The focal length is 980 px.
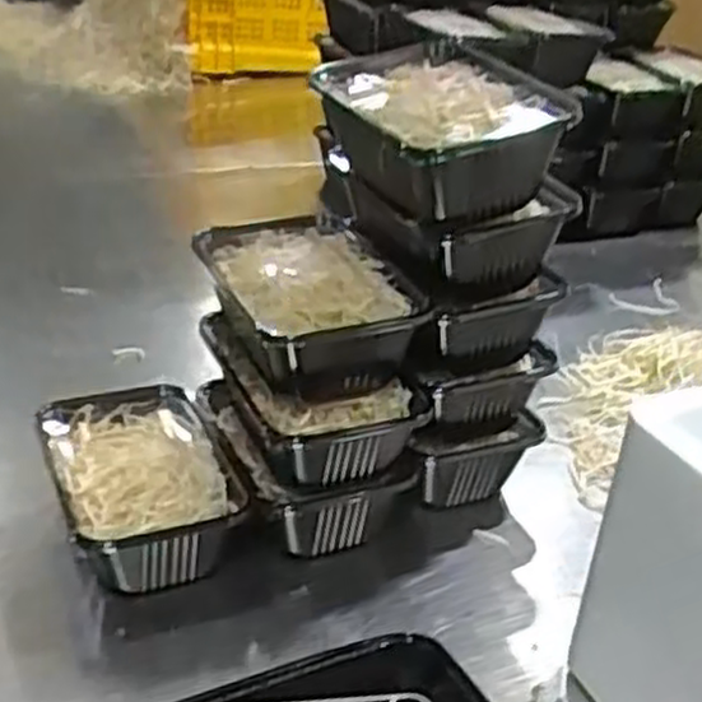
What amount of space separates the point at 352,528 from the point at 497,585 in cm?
11.3

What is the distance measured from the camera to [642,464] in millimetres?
519

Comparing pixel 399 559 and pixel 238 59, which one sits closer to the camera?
pixel 399 559

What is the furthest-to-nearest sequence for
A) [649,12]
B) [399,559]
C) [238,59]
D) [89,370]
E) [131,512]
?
1. [238,59]
2. [649,12]
3. [89,370]
4. [399,559]
5. [131,512]

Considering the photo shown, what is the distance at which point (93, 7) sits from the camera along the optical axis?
6.629 feet

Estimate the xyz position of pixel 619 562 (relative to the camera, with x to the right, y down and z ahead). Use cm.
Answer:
(15.3, 12.1, 55.3)

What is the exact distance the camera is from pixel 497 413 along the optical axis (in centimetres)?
73.7

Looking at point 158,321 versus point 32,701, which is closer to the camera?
point 32,701

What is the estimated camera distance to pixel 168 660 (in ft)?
2.06

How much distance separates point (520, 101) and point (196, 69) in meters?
1.33

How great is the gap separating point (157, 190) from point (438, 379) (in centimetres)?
84.0

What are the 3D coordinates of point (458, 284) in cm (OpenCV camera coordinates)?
(7.3, -4.5, 67.5)

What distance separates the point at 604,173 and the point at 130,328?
2.030 ft

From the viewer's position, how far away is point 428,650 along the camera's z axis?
21.60 inches

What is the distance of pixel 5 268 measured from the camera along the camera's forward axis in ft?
3.60

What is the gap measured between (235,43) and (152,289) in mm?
960

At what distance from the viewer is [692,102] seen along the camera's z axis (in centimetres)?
121.1

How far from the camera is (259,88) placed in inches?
73.46

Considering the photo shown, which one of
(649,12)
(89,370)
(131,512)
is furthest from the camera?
(649,12)

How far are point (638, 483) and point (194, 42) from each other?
1529 mm

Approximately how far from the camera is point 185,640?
2.093ft

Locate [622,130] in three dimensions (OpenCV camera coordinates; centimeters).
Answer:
(32.1, -26.0, 118.9)

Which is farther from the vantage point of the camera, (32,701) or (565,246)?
(565,246)
